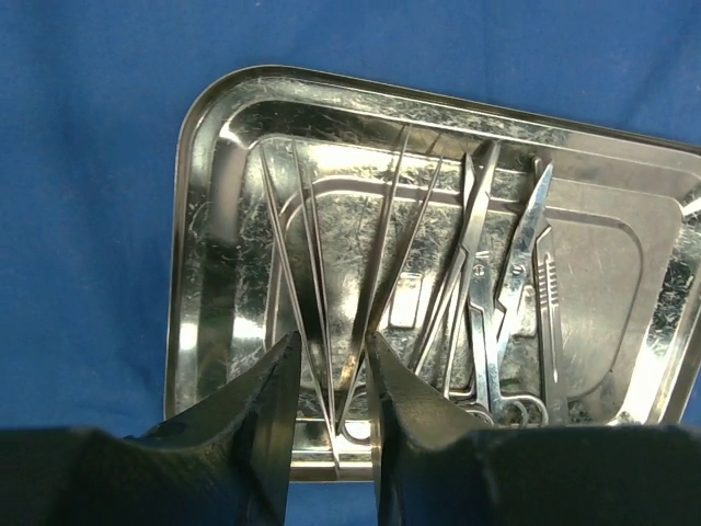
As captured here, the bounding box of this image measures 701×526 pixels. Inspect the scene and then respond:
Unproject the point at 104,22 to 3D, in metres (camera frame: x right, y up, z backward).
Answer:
(-0.084, 0.081, -0.140)

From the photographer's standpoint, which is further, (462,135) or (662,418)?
(662,418)

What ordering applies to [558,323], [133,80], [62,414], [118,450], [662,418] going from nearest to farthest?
[118,450]
[133,80]
[62,414]
[558,323]
[662,418]

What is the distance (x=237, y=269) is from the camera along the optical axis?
6.60 inches

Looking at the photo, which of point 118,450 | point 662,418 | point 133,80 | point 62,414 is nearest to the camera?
point 118,450

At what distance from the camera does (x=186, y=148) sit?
150 millimetres

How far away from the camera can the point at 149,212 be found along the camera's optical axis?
0.508 ft

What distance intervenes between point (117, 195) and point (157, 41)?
55mm

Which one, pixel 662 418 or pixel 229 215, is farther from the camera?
pixel 662 418

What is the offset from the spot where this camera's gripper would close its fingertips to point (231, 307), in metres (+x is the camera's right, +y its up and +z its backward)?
(-0.042, 0.008, -0.022)

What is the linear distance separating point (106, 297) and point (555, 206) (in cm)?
18.6

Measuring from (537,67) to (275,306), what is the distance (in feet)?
0.465

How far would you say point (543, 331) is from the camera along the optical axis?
0.643 ft

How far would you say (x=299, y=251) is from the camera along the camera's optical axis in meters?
0.171

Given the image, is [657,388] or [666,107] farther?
[657,388]

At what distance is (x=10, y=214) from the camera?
0.486 ft

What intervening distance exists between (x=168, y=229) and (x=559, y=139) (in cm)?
15.9

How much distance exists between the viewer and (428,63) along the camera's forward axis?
0.526 ft

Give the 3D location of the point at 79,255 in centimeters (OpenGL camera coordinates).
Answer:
(-10.2, 0.4, -15.4)

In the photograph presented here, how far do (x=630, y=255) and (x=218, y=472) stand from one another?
0.676ft

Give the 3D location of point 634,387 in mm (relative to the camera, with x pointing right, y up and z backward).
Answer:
(142, -62, -216)

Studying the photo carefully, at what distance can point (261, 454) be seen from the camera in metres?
0.079

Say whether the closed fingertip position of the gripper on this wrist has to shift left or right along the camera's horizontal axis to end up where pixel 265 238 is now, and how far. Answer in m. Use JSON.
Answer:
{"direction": "left", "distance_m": 0.028}

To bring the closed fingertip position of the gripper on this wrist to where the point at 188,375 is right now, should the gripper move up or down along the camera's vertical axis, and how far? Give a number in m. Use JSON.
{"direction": "down", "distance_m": 0.019}

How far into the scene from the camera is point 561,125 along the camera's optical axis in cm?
17.2

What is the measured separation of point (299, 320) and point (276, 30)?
109mm

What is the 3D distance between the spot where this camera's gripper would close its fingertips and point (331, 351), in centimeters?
3.6
